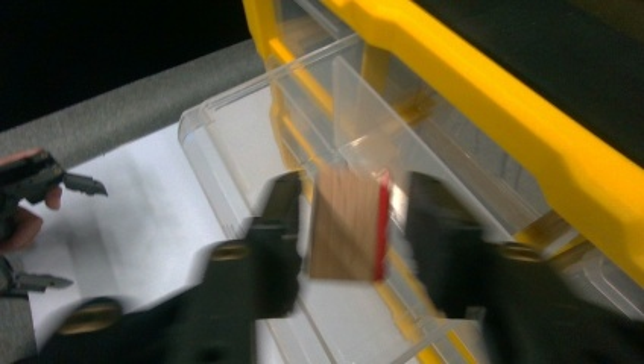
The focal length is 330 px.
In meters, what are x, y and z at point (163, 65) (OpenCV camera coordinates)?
(-0.628, -0.460, 1.305)

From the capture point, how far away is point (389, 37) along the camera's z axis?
136 millimetres

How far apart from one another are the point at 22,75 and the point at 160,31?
457 mm

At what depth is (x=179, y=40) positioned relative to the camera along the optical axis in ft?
4.12

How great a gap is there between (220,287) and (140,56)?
1.43 metres

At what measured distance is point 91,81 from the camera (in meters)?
1.20

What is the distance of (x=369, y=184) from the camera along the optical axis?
0.319 feet

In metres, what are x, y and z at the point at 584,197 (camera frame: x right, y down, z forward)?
(0.074, 0.005, 0.092)

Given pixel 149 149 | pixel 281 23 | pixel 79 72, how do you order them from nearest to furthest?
pixel 281 23
pixel 149 149
pixel 79 72

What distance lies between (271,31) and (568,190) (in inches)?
9.70

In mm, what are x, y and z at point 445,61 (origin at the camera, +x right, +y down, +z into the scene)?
(45, -43, 118)

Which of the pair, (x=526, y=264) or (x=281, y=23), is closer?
(x=526, y=264)

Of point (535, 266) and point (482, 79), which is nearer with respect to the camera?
point (535, 266)

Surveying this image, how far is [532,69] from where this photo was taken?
0.361 feet

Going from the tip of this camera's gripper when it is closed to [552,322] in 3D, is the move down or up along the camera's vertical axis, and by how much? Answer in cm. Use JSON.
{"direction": "down", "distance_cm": 1.7}

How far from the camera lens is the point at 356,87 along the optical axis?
15.0 centimetres

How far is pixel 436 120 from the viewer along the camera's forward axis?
0.22 metres

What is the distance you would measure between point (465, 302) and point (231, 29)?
4.829ft

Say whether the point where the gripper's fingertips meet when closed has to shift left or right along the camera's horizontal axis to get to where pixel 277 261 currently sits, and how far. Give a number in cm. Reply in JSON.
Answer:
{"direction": "left", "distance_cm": 1.9}

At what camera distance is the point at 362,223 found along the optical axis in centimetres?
9.8

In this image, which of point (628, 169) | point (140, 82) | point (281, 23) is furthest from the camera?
point (140, 82)

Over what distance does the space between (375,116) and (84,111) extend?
1507mm

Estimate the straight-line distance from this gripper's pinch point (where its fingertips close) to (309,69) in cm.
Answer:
7.2

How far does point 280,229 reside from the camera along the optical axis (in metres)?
0.08

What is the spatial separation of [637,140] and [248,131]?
1.505 feet

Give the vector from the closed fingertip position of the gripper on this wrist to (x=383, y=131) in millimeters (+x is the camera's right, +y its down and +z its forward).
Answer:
(19, -29, 38)

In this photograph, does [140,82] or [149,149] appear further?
[140,82]
